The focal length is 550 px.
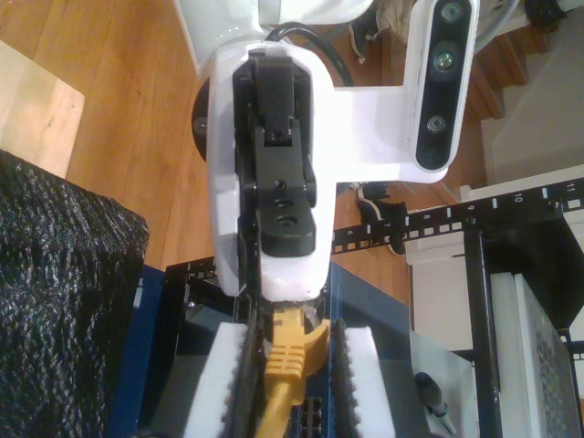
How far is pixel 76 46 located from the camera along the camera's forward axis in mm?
1737

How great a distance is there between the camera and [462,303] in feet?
10.60

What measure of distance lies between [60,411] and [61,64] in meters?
1.38

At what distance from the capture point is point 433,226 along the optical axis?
0.56m

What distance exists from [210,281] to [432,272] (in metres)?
2.84

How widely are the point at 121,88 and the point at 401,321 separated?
1459mm

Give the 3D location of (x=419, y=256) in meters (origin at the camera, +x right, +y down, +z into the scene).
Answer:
(0.769, 0.253, 3.550)

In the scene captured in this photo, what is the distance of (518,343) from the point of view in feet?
1.79

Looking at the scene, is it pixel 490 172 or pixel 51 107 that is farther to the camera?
pixel 490 172

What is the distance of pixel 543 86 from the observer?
4.09 m

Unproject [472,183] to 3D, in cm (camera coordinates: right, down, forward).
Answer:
(123.5, -23.8, 397.2)

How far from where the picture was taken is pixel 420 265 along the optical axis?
3516 mm

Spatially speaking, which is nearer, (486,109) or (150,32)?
(150,32)

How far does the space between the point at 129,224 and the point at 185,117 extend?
1.52 metres

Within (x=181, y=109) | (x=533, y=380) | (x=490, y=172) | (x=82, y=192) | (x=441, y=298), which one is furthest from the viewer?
(x=490, y=172)

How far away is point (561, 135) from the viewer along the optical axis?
3.82 meters

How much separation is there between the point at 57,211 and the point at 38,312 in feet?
0.34

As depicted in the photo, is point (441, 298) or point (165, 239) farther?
point (441, 298)

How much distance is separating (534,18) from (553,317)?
3734mm

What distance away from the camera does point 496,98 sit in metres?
4.28

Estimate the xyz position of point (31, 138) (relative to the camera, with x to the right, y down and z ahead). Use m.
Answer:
(-0.324, -0.096, 0.680)

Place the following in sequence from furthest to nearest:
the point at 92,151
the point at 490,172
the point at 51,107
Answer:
the point at 490,172, the point at 92,151, the point at 51,107

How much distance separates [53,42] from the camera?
166.5 cm
